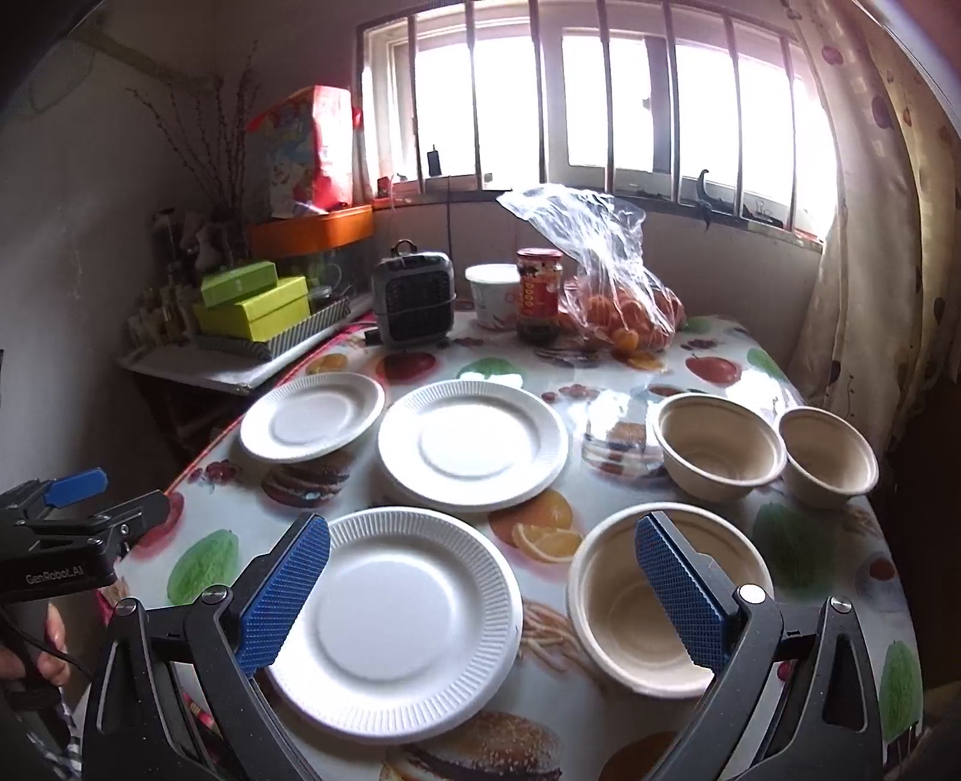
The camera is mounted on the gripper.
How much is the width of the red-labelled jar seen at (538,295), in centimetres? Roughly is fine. 5 cm
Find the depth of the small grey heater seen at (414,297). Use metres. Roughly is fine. 0.50 m
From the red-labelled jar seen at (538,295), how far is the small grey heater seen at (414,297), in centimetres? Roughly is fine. 17 cm
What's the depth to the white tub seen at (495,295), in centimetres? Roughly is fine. 55 cm
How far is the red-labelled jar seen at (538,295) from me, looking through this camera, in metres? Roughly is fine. 0.50 m
